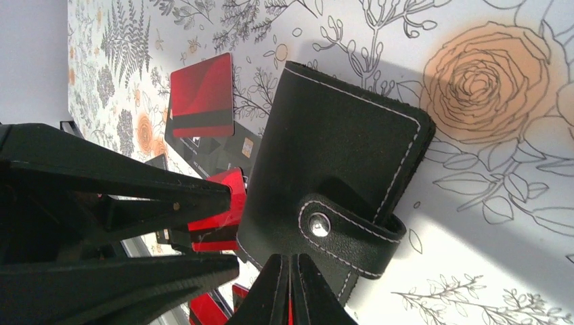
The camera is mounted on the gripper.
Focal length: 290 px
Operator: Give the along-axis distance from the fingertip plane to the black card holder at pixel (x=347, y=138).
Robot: Approx. 0.035 m.
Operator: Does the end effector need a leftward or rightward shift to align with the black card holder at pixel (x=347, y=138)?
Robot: Right, I think.
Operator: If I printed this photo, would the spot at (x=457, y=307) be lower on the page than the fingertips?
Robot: Yes.
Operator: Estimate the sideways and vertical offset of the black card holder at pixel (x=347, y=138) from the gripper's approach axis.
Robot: Go 0.020 m to the right and 0.033 m up.
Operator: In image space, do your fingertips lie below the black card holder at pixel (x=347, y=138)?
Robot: Yes.
